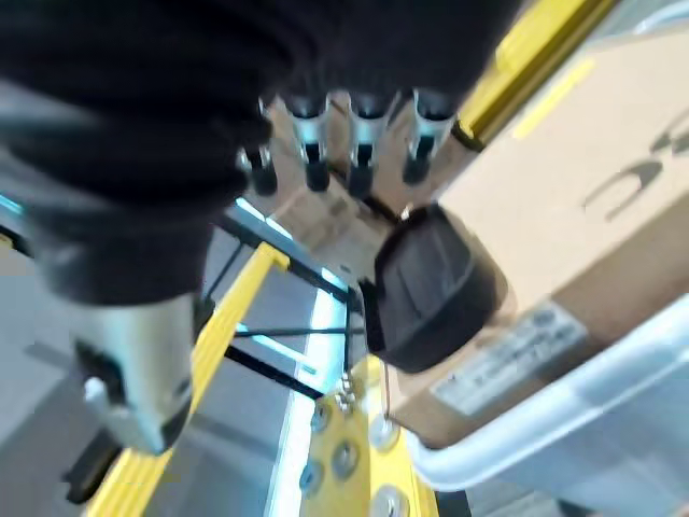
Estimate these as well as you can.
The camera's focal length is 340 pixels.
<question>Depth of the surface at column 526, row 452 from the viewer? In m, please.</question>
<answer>Maybe 0.245 metres.</answer>
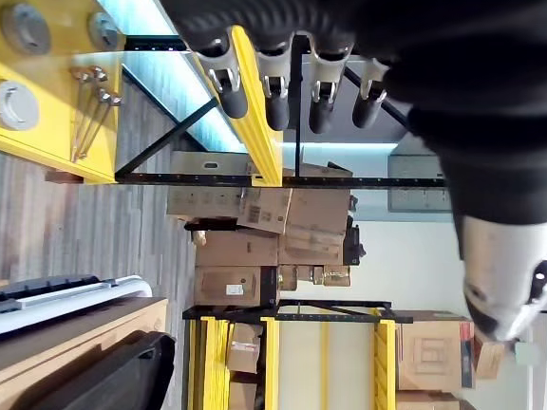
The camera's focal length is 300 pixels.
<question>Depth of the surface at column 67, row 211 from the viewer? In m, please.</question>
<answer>Maybe 0.853 metres.</answer>
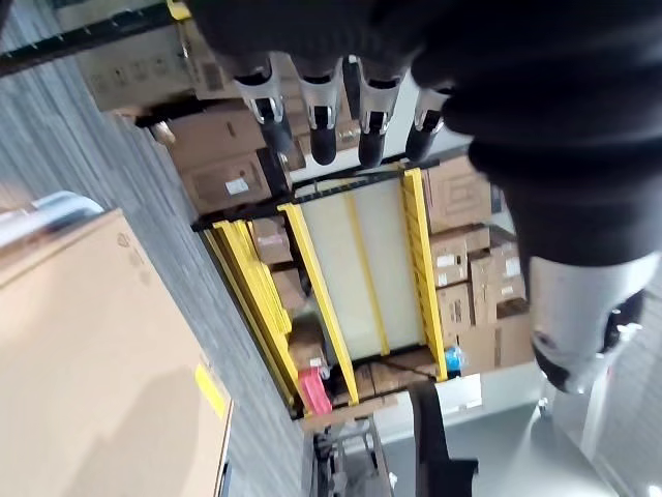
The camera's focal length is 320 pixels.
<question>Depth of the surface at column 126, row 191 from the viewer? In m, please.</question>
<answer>Maybe 1.109 metres.</answer>
